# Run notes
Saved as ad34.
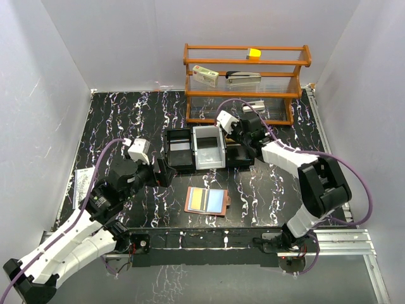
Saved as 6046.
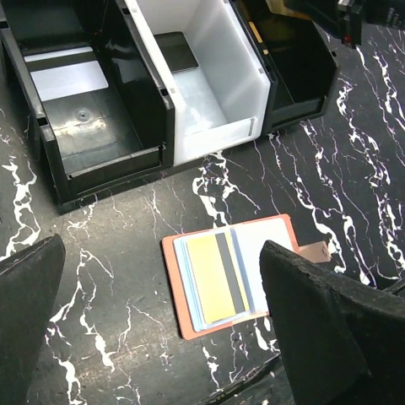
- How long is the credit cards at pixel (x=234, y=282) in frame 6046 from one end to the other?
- 8.7 cm
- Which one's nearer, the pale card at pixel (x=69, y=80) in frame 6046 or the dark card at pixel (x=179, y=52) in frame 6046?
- the pale card
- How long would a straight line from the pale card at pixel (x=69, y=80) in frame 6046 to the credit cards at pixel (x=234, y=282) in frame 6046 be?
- 27.9 cm
